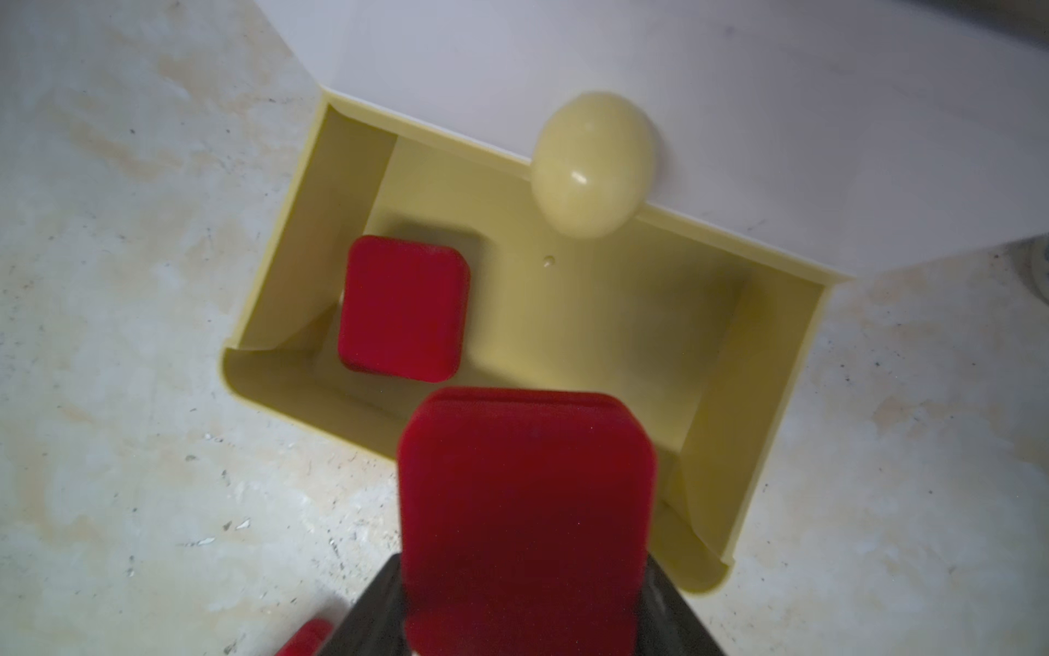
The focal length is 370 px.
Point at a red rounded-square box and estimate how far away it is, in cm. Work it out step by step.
Location: (402, 324)
Opposite edges: (343, 302), (464, 316)
Apparent size = √((464 - 343)² + (316 - 302)²) = 122 px
Real size ≈ 5.5 cm
Depth = focal length × real size / apparent size = 370 × 5.5 / 122 = 16.7 cm
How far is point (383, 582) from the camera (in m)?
0.078
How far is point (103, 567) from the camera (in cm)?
19.7
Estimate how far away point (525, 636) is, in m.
0.077
